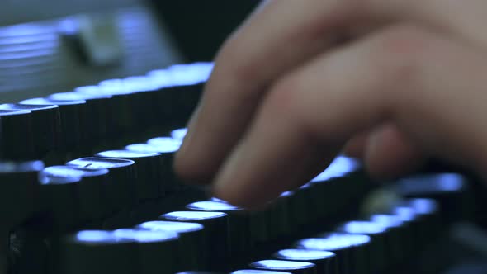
Tell me how far it is between the illuminated key at [115, 179] and the spot at pixel [423, 65].
a. 0.12 meters
b. 0.07 meters
Answer:
b
Guess how far the illuminated key at [115, 179] is from the lens.
a. 0.38 meters
b. 0.22 meters
Answer:
b
What's the range from the camera to the spot at pixel [392, 75]?
a. 0.68 meters
b. 0.37 meters
c. 0.20 meters
Answer:
c
What's the z-distance of the spot at pixel [423, 65] from the camera?
a. 0.20 meters
b. 0.11 meters
Answer:
a
Depth reading at the spot at pixel [479, 160]?
a. 0.20 meters
b. 0.38 meters
Answer:
a
Along the viewing direction, how far away is the spot at pixel [172, 115]?
a. 0.31 meters
b. 0.17 meters
Answer:
a
